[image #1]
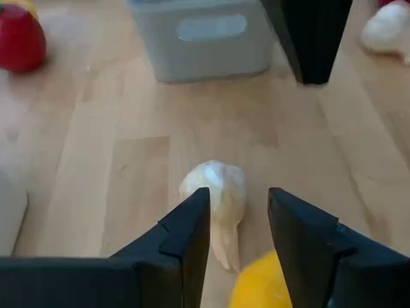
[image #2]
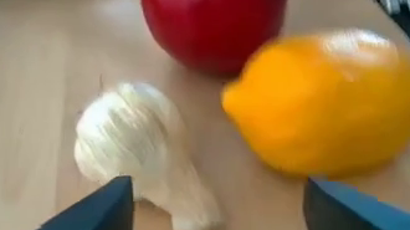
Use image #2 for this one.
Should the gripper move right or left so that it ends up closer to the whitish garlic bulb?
left
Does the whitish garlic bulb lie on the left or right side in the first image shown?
right
